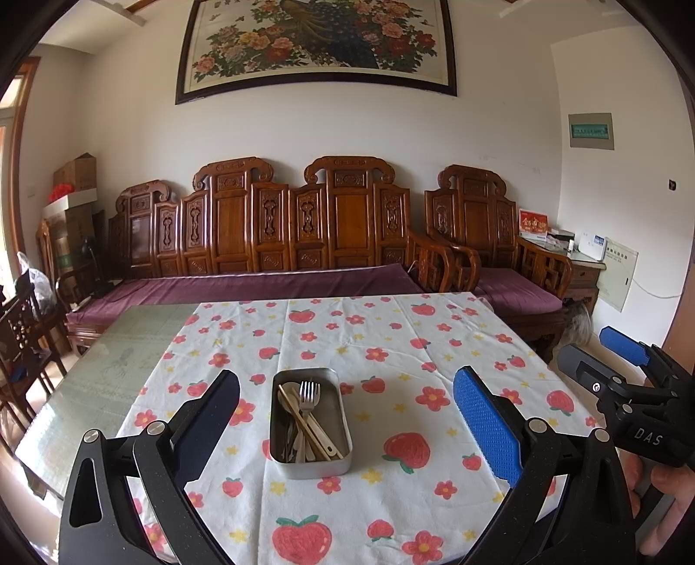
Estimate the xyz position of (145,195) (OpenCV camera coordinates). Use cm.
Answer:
(-133.5, -66.5, 130.5)

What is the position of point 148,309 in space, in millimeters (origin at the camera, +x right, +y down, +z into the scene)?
(-749, 52, 806)

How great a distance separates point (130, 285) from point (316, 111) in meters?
1.577

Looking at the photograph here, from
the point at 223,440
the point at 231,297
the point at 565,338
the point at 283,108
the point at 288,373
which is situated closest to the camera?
the point at 223,440

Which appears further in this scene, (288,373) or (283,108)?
(283,108)

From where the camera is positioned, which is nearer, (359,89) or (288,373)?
(288,373)

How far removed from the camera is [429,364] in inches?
23.09

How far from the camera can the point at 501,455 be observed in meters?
0.064

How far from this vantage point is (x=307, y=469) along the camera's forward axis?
1.042 feet

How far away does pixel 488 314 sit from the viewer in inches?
31.39

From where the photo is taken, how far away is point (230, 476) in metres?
0.321

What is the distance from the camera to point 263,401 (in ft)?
1.584

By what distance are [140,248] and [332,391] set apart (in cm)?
169.6

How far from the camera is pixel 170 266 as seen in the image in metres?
1.423

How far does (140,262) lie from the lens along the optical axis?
139.5cm

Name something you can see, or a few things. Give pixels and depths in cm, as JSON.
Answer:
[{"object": "metal tin", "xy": [309, 423], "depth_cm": 41.1}, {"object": "strawberry-print tablecloth", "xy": [391, 347], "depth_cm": 65.7}]

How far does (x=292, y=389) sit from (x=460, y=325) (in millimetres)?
522

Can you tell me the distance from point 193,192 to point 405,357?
5.005ft
